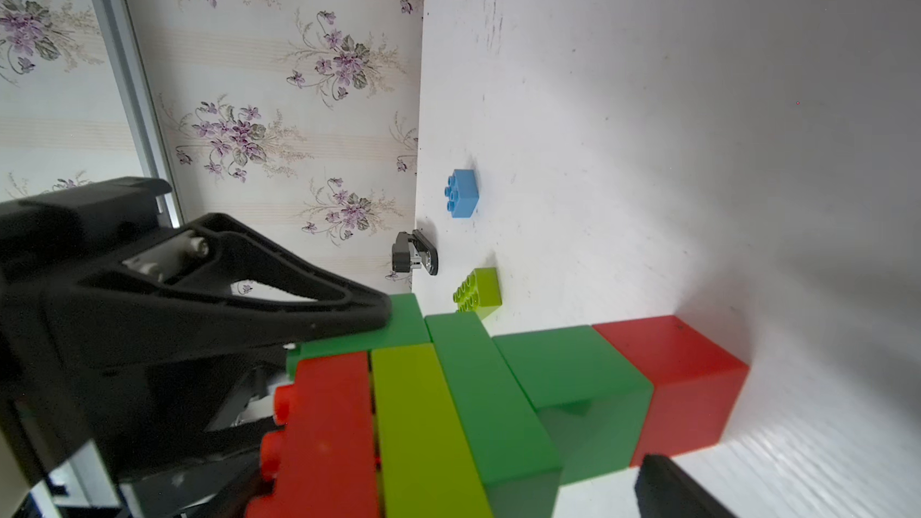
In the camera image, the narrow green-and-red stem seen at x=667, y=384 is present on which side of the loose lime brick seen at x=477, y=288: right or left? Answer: right
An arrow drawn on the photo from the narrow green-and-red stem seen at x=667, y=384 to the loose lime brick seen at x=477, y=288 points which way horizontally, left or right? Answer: left
